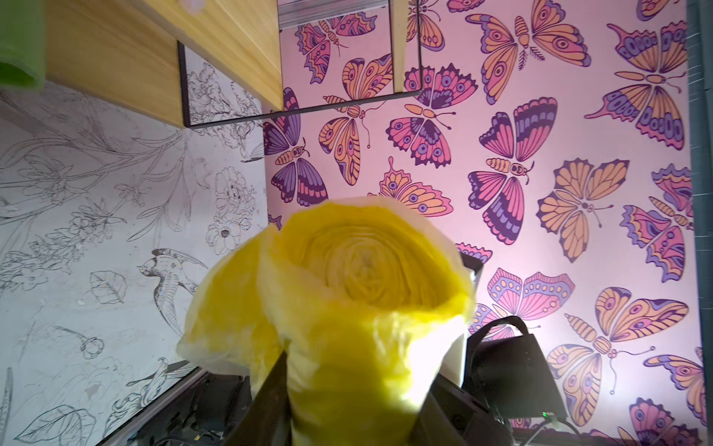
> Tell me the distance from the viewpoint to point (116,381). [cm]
Looks like 29.1 cm.
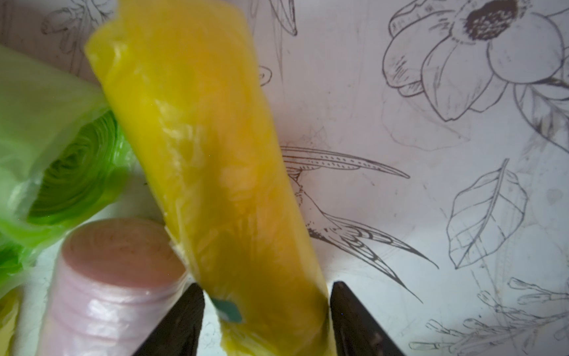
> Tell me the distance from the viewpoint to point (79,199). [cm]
Looks like 9.4 cm.
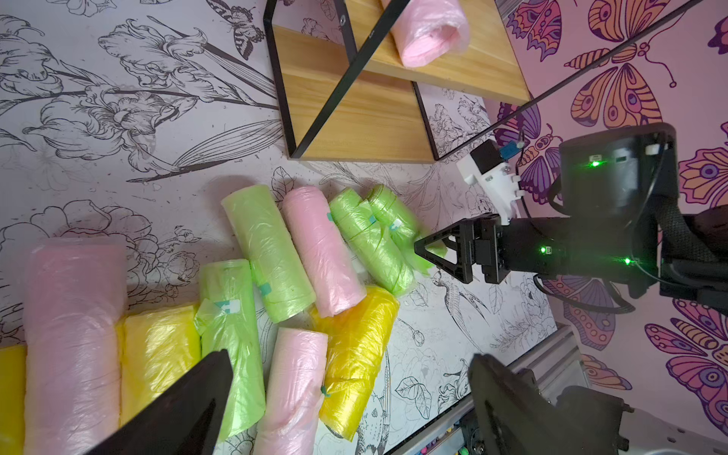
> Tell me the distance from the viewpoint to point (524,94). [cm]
Looks like 34.4 cm.
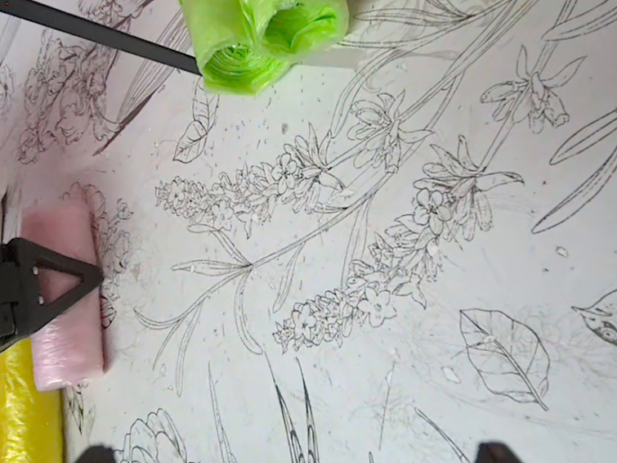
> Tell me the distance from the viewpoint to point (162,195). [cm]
Looks like 42.2 cm.
